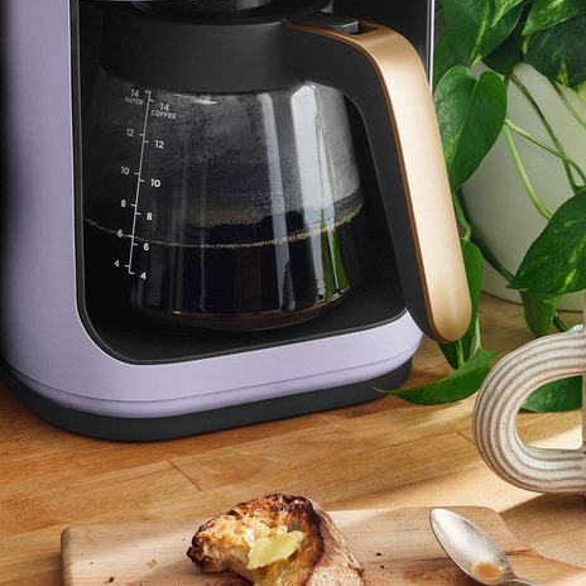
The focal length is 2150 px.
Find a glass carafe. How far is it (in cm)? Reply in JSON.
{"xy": [259, 166], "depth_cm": 108.6}
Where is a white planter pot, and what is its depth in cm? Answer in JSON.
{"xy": [552, 187], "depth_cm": 123.1}
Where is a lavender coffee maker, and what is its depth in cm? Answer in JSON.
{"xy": [205, 39], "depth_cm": 105.8}
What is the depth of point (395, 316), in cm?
112.8
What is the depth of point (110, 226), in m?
1.102
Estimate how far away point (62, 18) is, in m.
1.036
